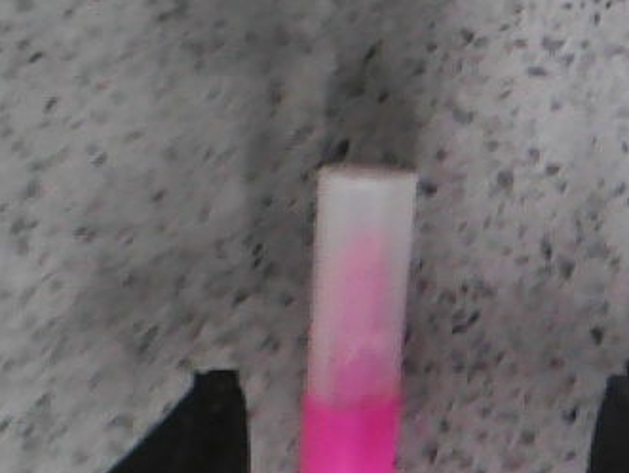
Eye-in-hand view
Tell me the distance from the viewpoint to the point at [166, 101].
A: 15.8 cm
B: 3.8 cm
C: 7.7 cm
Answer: A: 15.8 cm
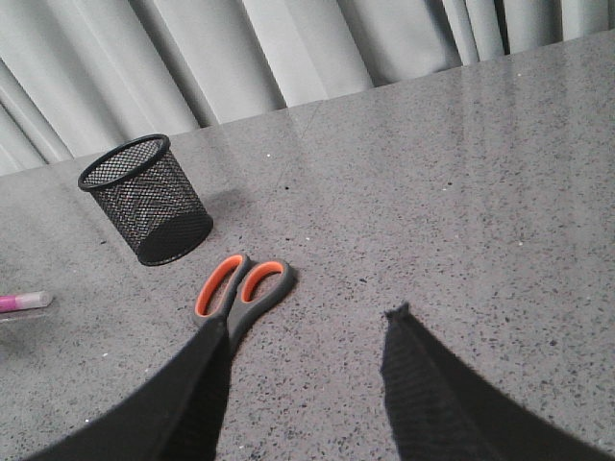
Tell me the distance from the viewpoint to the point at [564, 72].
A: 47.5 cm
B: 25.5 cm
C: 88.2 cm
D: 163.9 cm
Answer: A: 47.5 cm
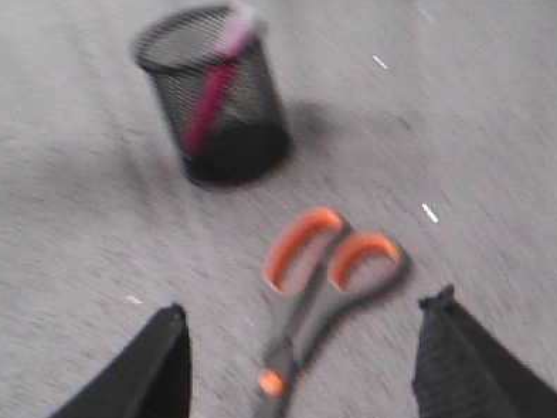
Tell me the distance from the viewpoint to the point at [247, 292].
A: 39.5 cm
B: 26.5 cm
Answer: A: 39.5 cm
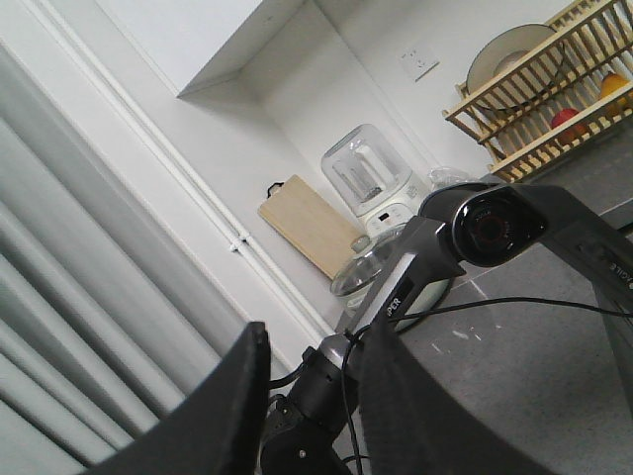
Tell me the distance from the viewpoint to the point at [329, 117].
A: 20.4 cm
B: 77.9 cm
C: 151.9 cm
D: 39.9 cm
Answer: C: 151.9 cm
